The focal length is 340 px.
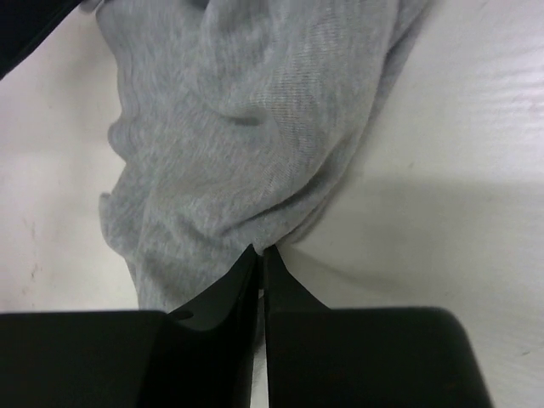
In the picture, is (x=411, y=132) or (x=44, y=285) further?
(x=44, y=285)

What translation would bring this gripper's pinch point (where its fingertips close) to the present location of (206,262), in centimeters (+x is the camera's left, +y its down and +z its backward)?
(2.7, 0.7, -1.1)

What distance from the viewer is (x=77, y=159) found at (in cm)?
26.4

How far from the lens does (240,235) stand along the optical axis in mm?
145

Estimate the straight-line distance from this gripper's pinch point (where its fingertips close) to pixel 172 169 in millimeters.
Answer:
69

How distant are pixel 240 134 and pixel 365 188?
0.195 ft

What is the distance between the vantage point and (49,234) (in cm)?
31.0

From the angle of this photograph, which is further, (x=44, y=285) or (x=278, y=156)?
(x=44, y=285)

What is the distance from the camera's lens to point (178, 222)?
164 mm

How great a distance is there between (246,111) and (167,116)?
0.07 metres

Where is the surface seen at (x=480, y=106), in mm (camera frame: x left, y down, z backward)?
(-67, -32, -106)

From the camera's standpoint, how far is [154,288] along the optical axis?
0.593 ft

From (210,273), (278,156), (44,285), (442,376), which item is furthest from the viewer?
(44,285)

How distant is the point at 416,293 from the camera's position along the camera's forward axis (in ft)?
0.40

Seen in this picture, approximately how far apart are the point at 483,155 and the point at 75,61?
0.925ft

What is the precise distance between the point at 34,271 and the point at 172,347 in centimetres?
38.9

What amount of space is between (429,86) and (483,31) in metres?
0.02

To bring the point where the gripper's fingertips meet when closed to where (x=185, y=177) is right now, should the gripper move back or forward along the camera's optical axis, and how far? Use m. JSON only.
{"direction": "forward", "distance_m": 0.020}

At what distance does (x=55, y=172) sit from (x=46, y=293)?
0.411 ft

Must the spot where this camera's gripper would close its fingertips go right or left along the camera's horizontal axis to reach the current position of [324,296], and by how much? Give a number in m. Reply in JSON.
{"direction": "right", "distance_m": 0.027}

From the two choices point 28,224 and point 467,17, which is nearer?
point 467,17

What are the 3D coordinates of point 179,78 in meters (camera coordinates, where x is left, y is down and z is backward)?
(0.049, -0.067, -0.174)

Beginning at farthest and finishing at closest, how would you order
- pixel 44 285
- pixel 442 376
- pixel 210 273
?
pixel 44 285, pixel 210 273, pixel 442 376

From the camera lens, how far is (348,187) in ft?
0.44

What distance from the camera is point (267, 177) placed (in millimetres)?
133

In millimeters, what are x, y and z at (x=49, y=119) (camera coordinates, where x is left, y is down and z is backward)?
(196, -77, -289)

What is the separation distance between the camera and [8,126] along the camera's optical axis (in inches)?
13.73
